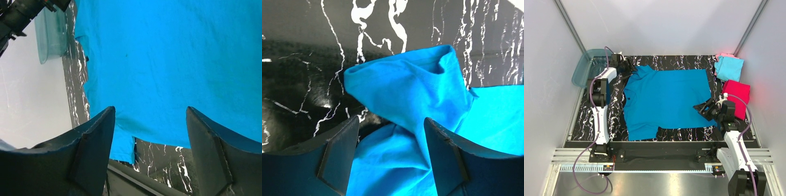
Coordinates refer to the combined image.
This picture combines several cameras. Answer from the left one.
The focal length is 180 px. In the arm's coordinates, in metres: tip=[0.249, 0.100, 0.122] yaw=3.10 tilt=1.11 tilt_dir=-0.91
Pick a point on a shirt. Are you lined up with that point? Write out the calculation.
Shirt: pixel (188, 50)
Spot straight below the gripper: (223, 94)
Offset right in the picture ~ -0.052 m
Offset up in the picture ~ 0.055 m
Picture right, in the arm's axes = (cos(yaw), sin(yaw)) = (cos(3.10), sin(3.10)) = (-0.999, 0.042)
Picture up, in the arm's axes = (-sin(yaw), cos(yaw)) = (-0.042, -0.999)
Move = offset right * picture right + offset up * picture up = -0.052 * (-0.999, 0.042) + 0.055 * (-0.042, -0.999) = (0.050, -0.057) m
New position = tip + move = (0.249, 0.100) + (0.050, -0.057) = (0.299, 0.043) m
Length of the move = sqrt(0.050**2 + (-0.057)**2) = 0.076 m
Lined up (within 0.02 m)? 0.076 >= 0.02, so no
